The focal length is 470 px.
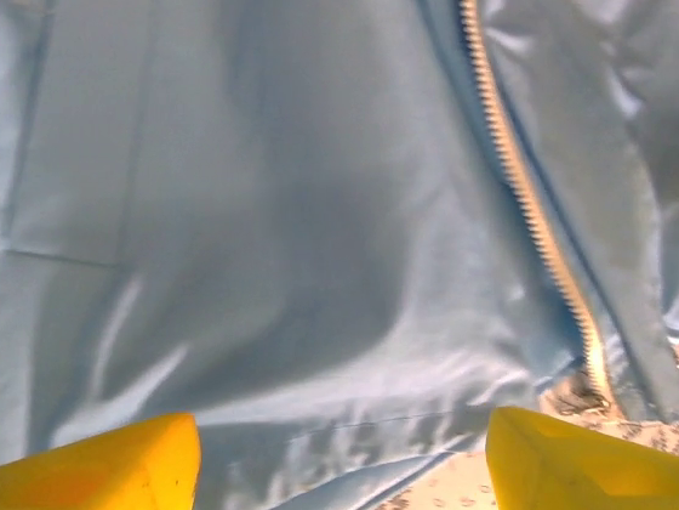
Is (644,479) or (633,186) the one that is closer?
(644,479)

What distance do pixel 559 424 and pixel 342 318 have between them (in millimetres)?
98

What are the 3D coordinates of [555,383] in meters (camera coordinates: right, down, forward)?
(0.107, 0.063, 0.232)

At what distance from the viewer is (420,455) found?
0.188m

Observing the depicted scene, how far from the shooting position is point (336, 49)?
0.580 ft

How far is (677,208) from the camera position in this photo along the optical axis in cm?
25.3

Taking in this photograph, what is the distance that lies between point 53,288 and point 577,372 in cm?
23.6

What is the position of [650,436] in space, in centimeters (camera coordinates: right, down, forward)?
(17.1, 10.0, 25.8)

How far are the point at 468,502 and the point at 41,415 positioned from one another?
0.591 ft

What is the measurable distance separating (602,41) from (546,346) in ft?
0.524

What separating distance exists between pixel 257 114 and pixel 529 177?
0.397 ft

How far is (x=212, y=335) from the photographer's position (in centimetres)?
15.8

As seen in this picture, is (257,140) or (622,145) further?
(622,145)

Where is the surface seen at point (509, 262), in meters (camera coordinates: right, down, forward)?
(0.080, 0.004, 0.222)

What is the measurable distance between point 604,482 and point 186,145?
145mm

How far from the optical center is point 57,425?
0.464 ft

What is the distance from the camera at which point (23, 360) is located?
14.3 cm

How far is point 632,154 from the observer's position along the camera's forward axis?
0.220 meters

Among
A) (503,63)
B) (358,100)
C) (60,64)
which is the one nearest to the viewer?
(60,64)

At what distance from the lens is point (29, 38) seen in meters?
0.148

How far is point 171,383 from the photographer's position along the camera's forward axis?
0.503ft

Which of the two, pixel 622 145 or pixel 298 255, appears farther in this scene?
pixel 622 145

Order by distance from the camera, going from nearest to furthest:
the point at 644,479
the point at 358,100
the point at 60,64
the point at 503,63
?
the point at 644,479 → the point at 60,64 → the point at 358,100 → the point at 503,63
